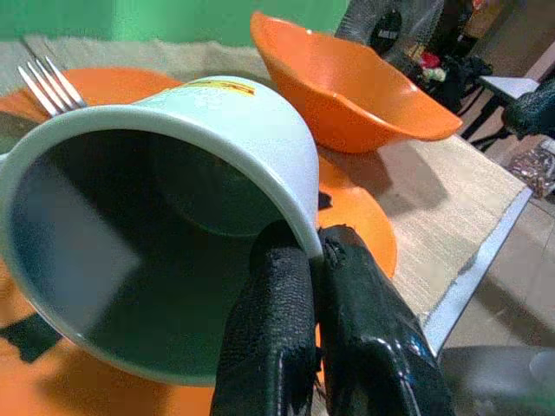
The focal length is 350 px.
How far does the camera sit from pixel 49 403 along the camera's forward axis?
0.115 m

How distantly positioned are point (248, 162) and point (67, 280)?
5.9 cm

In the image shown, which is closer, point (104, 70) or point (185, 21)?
point (104, 70)

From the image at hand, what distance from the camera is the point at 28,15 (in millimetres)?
248

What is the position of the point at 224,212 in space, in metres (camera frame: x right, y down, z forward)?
(-0.022, 0.001, 0.139)

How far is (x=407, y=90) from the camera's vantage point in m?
0.362

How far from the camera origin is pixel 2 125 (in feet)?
0.592

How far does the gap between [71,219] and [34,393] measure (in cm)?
6.8

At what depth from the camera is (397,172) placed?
0.328 m

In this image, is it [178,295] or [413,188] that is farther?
[413,188]

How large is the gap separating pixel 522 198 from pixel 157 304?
42.6cm

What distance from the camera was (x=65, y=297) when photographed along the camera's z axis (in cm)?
8.7

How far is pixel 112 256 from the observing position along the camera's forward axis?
10.5 cm

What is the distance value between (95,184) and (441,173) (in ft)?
1.133

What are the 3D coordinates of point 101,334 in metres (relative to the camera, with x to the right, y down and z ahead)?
(-0.046, 0.032, 0.090)

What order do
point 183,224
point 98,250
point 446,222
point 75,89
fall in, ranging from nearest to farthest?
point 98,250, point 183,224, point 75,89, point 446,222

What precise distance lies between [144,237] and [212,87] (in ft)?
0.187

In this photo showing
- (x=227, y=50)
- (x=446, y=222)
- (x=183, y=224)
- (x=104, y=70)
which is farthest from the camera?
(x=227, y=50)

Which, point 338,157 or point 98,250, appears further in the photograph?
point 338,157

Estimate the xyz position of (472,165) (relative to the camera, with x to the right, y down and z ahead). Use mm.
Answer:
(224, -53, 409)

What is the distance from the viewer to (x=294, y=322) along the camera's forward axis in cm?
5.6

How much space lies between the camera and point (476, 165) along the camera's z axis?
413mm

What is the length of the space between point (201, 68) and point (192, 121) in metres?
0.297
